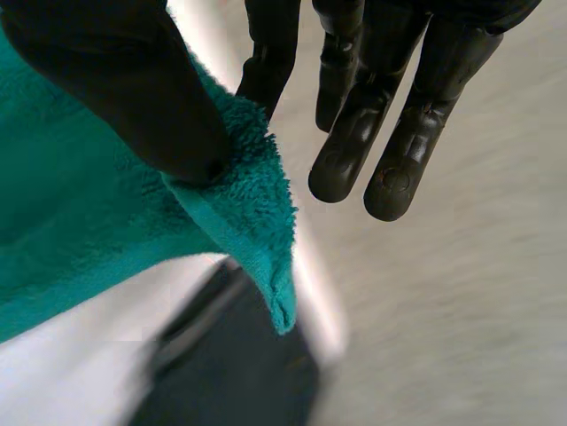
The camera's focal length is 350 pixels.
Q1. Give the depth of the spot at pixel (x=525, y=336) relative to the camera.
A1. Approximately 56.7 cm.

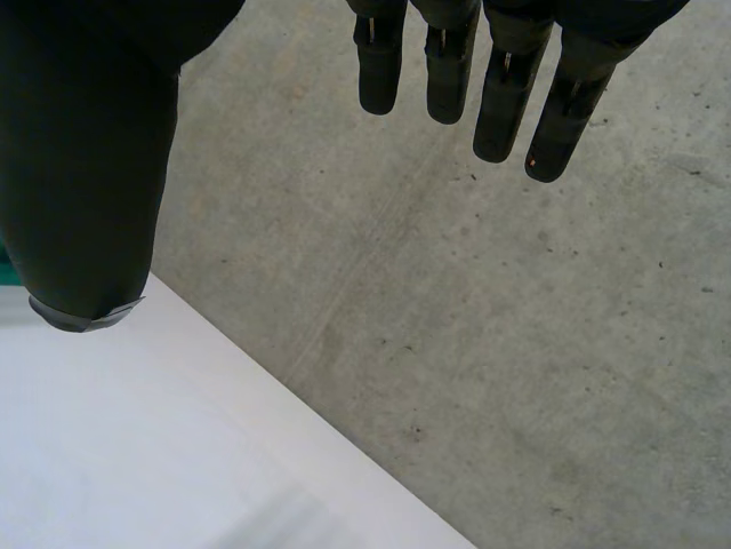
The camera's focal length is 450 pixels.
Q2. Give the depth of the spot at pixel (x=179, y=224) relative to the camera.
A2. Approximately 81.3 cm.

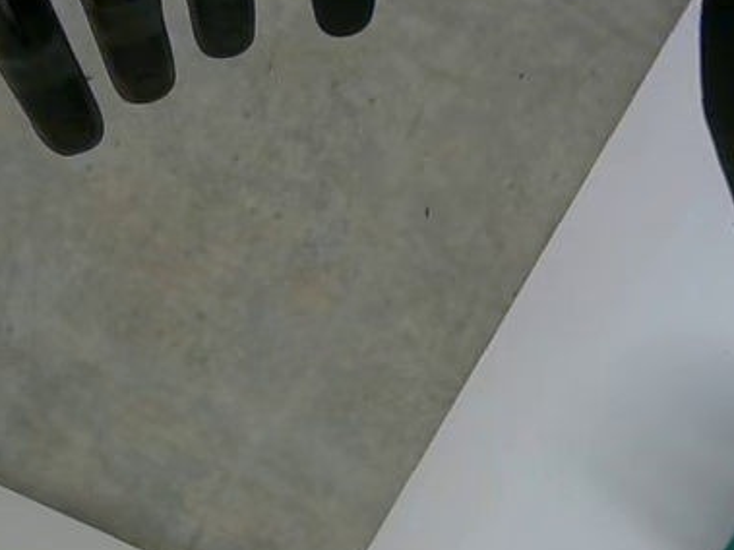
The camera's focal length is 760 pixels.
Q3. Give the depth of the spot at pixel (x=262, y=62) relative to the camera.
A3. Approximately 58.9 cm.

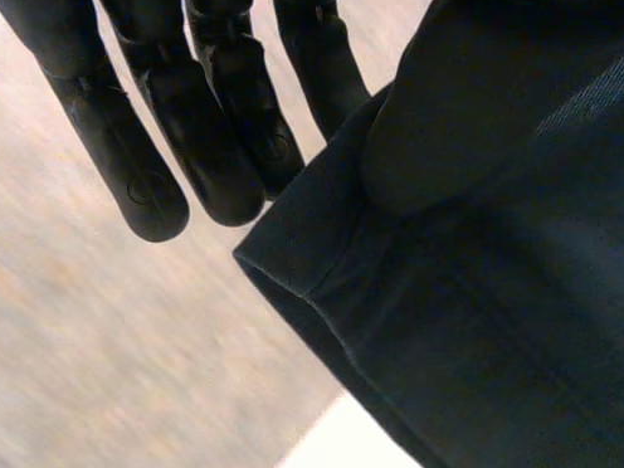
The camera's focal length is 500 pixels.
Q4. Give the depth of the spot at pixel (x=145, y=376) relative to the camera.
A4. Approximately 64.9 cm.

